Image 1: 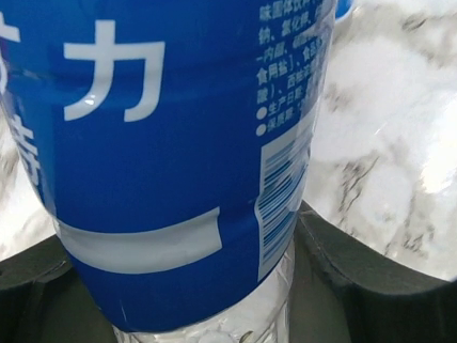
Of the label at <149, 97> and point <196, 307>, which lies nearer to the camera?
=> the label at <149, 97>
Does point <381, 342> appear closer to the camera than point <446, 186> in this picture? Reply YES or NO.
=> YES
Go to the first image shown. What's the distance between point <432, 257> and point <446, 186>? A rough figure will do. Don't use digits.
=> four centimetres
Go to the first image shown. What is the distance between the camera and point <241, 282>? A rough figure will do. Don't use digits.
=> eight centimetres
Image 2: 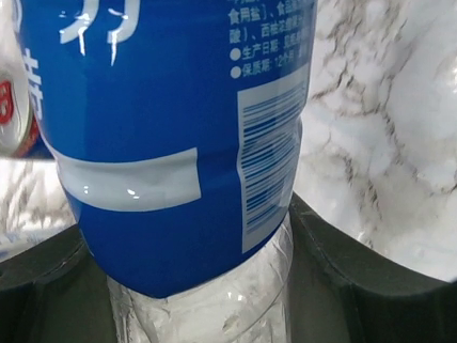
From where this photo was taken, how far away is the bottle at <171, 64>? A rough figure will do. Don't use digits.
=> six centimetres
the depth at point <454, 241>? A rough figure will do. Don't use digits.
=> twenty-three centimetres
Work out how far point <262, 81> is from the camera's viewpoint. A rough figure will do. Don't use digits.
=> seven centimetres
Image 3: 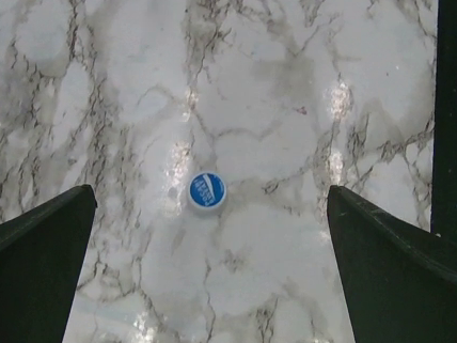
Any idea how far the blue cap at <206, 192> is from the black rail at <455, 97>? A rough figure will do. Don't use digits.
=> twenty-three centimetres
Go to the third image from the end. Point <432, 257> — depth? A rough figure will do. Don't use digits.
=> twenty-two centimetres
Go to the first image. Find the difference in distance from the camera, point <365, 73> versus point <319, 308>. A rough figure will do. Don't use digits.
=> fifteen centimetres
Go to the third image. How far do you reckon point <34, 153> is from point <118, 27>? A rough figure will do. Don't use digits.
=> thirteen centimetres
